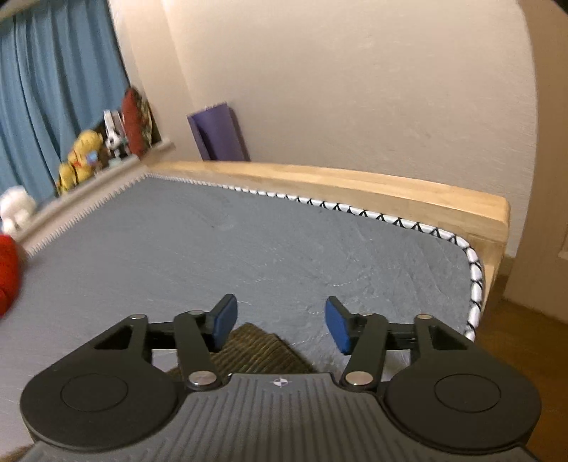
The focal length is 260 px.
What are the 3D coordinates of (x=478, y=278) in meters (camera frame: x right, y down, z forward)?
(0.223, 0.045, 0.241)

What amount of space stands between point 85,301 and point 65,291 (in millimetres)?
146

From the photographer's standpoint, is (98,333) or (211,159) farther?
(211,159)

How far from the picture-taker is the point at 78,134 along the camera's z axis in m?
1.381

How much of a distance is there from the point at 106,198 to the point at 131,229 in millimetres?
663

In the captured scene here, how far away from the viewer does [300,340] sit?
0.864 feet

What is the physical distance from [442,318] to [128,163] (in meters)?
1.431

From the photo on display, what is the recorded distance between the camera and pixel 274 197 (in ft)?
1.881

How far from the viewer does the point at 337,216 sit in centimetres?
43.8

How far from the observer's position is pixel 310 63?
741 millimetres

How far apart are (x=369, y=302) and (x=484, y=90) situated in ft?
2.036

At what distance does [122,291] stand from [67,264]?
1.339 ft

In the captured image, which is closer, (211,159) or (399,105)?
(399,105)

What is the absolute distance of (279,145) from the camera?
42.00 inches

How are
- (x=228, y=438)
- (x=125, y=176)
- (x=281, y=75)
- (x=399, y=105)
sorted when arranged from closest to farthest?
(x=228, y=438), (x=399, y=105), (x=281, y=75), (x=125, y=176)

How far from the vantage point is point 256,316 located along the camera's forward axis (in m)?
0.310

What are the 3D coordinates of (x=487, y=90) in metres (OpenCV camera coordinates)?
(0.511, -0.368, 0.433)

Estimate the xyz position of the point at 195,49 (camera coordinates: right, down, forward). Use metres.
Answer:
(-0.431, -0.949, 1.041)

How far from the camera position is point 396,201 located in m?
0.367

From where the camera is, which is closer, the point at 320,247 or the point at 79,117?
the point at 320,247

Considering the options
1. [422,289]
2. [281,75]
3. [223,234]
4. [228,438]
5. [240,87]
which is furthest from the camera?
[240,87]

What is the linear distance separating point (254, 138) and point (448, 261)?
104.3 cm

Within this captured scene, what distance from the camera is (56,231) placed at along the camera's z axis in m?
0.978
